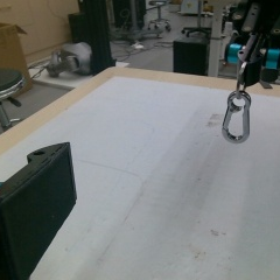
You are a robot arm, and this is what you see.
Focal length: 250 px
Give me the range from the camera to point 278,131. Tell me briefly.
It's roughly 16.3 inches from the lens.
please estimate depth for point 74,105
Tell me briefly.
It's 21.5 inches away.
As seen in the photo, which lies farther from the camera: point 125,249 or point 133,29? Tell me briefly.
That's point 133,29.
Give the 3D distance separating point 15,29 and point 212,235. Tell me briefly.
Just about 88.8 inches.
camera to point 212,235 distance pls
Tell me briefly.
Its depth is about 10.5 inches.
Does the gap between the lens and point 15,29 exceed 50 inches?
Yes.
